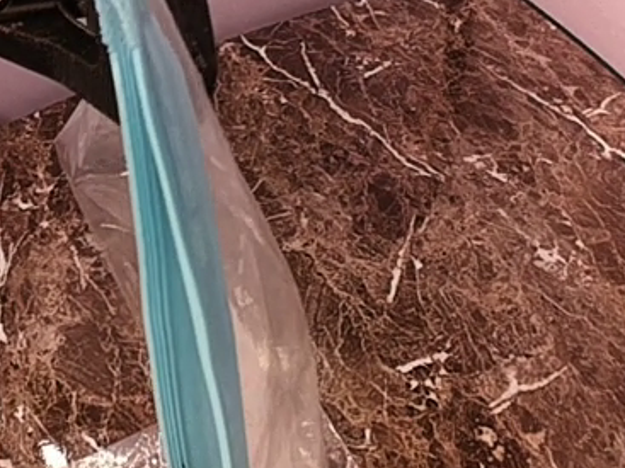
Question: Not the pixel distance, the real one: how far is pixel x=157, y=12 from pixel x=57, y=424?
Answer: 379 mm

Question: How much farther into the scene does pixel x=447, y=150 lie than pixel x=57, y=424?
Answer: 147 mm

Question: Say the depth of pixel x=573, y=451.
Answer: 363 mm

Question: Which is more close to camera, pixel x=26, y=295 or pixel x=338, y=22?
Answer: pixel x=26, y=295

Question: between pixel x=157, y=12 and pixel x=513, y=167 which is further from camera
Answer: pixel x=513, y=167

Question: In three-dimensional space, how far apart are pixel x=338, y=22 and pixel x=447, y=150?
Answer: 224 mm

